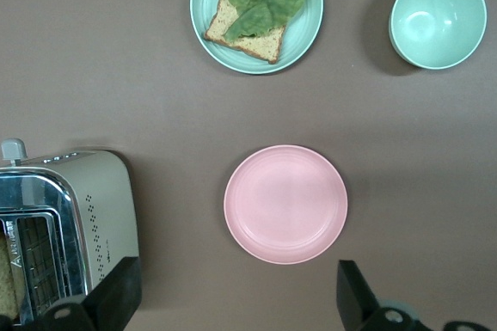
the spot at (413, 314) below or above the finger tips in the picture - below
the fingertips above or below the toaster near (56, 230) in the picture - below
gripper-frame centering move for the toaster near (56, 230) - 22.7 centimetres to the left, 4.8 centimetres down
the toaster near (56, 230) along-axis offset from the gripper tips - 21.5 centimetres
